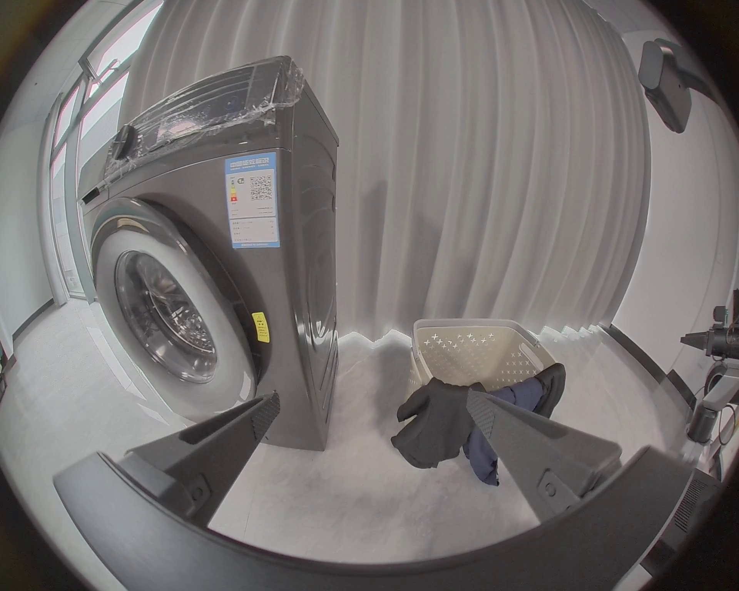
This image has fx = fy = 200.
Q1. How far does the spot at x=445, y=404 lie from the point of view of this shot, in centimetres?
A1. 33.2 cm

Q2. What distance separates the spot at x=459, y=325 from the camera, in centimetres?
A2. 57.1 cm

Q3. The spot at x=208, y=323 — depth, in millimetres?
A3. 239 mm

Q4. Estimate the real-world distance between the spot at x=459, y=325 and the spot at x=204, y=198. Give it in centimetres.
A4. 64.7 cm

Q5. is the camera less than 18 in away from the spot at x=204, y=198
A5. Yes

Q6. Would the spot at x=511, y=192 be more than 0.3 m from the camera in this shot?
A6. Yes

